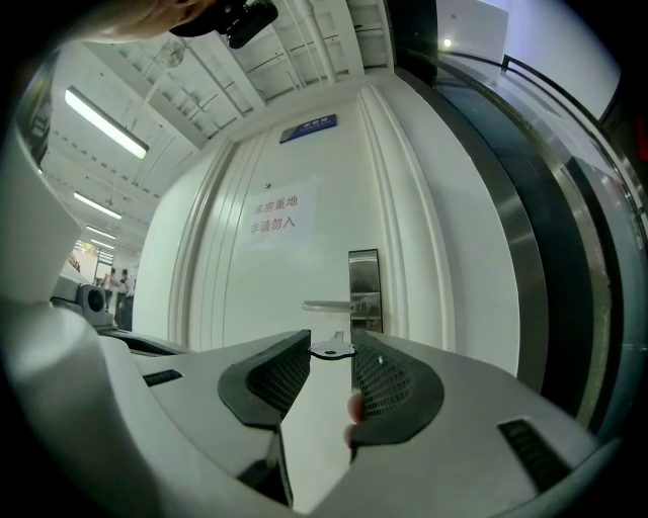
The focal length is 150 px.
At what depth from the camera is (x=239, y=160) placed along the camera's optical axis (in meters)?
0.744

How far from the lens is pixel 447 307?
0.220 m

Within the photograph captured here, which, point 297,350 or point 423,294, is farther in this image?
point 423,294

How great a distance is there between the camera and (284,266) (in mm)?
421

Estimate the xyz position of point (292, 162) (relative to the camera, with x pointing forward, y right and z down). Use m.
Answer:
(0.559, -0.135, -0.388)

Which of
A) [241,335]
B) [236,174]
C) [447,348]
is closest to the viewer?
[447,348]

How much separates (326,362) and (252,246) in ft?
1.357

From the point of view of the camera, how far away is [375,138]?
0.417 metres

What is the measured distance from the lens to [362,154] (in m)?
0.455

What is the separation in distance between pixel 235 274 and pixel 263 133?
2.942ft

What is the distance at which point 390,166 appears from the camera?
35.6 centimetres

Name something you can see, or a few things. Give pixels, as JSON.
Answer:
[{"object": "key", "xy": [332, 349]}]

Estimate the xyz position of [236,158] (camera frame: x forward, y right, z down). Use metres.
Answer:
(0.772, -0.550, -0.613)

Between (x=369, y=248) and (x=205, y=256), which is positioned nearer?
(x=369, y=248)

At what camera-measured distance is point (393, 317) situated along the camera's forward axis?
275 millimetres

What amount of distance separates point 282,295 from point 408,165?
18.76 inches

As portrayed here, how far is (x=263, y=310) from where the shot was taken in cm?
40.3

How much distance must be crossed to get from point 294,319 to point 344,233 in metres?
0.256
